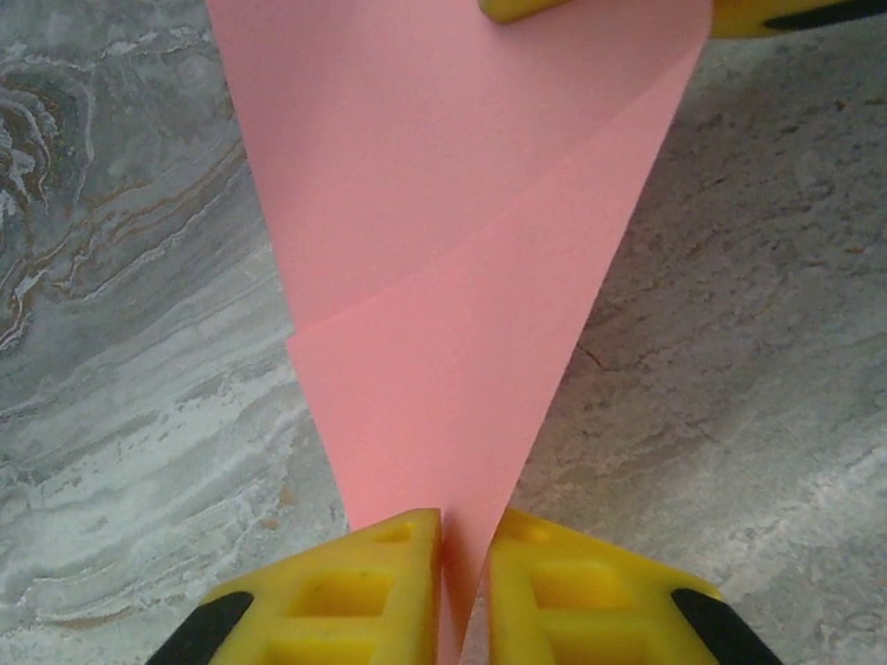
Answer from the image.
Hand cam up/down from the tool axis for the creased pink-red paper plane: Up
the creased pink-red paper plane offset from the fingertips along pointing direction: 6 cm
